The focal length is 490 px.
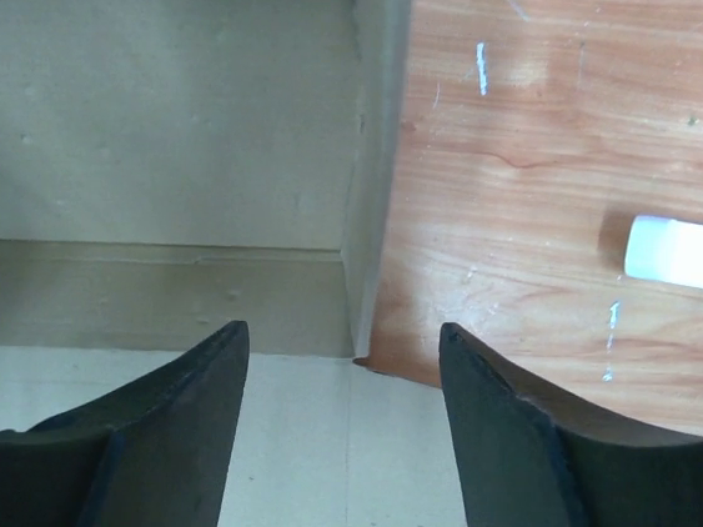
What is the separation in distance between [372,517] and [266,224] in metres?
0.168

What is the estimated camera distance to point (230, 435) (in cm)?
12.7

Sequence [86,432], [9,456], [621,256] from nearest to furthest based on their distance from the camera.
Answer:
[9,456] → [86,432] → [621,256]

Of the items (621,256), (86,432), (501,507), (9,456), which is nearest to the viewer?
(9,456)

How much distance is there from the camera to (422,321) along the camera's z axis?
254 mm

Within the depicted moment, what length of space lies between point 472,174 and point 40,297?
23.8cm

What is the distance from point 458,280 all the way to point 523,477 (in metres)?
0.176

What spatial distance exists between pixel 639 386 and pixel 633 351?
19mm

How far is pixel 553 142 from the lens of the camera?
0.809 ft

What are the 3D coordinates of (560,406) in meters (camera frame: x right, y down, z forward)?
(0.036, 0.025, 0.084)

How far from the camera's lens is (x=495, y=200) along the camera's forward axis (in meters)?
0.249

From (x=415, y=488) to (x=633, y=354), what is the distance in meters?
0.134

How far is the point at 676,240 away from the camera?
221 mm

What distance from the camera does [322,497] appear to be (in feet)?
0.854

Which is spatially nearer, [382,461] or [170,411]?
[170,411]

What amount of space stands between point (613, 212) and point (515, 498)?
0.205 m

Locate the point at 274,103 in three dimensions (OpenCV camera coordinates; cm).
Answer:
(-4.0, -8.2, 24.9)

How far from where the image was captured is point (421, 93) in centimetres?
24.9

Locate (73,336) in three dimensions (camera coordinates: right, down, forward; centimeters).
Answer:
(-14.9, 3.9, 25.6)

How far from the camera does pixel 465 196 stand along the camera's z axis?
250mm

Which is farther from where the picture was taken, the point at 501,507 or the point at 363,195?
the point at 363,195

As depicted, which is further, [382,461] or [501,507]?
[382,461]

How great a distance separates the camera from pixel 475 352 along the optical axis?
0.378 ft
